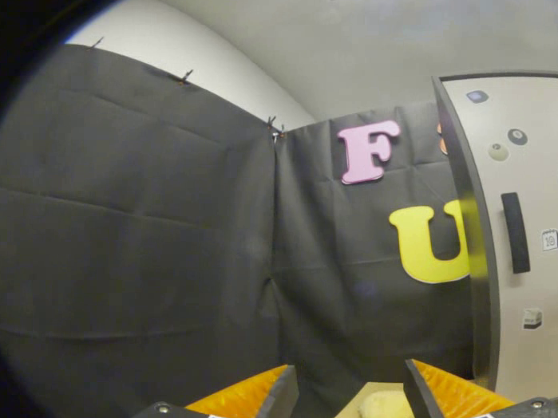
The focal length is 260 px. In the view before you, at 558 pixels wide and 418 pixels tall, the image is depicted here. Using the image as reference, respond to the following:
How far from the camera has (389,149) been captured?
97.2 cm

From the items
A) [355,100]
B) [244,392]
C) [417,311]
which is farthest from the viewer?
[355,100]

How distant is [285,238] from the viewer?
1041 mm

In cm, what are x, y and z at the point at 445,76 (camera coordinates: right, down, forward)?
(34.6, -37.1, 42.7)

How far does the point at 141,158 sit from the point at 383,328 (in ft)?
4.041

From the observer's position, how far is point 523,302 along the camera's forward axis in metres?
0.254

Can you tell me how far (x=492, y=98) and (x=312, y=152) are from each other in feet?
2.777

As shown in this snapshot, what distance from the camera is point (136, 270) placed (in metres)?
0.877

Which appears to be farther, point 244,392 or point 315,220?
point 315,220

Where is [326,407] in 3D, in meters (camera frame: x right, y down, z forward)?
(0.132, 0.987, 0.799)

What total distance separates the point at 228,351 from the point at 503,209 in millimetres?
1171

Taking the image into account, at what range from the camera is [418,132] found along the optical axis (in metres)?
0.919

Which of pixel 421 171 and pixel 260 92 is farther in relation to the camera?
pixel 260 92

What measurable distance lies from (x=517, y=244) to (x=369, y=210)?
63.1 cm

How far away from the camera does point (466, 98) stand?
39.9 centimetres

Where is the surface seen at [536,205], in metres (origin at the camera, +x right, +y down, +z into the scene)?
(0.445, -0.027, 0.282)

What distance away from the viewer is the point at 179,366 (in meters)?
0.816

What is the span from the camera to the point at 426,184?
2.727 ft

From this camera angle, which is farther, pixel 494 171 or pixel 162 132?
pixel 162 132

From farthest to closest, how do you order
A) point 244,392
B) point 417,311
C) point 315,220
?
1. point 315,220
2. point 417,311
3. point 244,392

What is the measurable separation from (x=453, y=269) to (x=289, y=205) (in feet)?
2.326

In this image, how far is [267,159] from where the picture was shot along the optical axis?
4.079ft

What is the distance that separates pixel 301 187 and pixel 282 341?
0.741 meters
